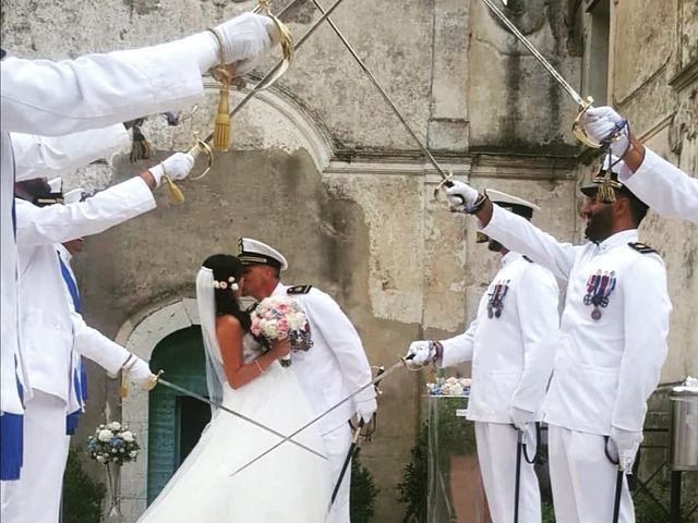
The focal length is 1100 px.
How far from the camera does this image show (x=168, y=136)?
11391 mm

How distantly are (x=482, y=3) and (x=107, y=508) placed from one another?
645 cm

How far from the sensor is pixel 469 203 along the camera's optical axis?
5.14 meters

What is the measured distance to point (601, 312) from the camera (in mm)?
4777

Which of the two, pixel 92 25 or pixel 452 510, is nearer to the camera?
pixel 452 510

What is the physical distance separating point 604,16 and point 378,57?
2.33 meters

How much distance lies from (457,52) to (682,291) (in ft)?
14.2

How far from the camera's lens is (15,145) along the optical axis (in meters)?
4.06

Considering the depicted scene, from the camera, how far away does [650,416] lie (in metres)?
8.15

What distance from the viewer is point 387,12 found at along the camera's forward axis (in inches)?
450

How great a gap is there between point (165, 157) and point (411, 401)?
11.6 feet

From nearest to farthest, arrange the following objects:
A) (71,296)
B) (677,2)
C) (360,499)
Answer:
(71,296) → (677,2) → (360,499)

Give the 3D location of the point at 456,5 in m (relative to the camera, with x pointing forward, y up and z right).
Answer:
(11.38, 2.64, 1.11)

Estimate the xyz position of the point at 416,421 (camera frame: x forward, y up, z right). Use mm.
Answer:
(11195, -1624, 682)

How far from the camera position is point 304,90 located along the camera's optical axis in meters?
11.4

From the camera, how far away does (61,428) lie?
4973 mm

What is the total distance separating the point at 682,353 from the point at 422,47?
482 cm

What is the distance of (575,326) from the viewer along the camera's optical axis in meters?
4.88

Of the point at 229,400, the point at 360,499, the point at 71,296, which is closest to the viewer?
the point at 71,296

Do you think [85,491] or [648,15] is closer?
[648,15]

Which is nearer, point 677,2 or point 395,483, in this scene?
point 677,2

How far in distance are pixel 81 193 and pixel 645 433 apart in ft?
14.7

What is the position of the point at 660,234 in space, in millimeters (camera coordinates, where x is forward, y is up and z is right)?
(8625, 209, 2439)
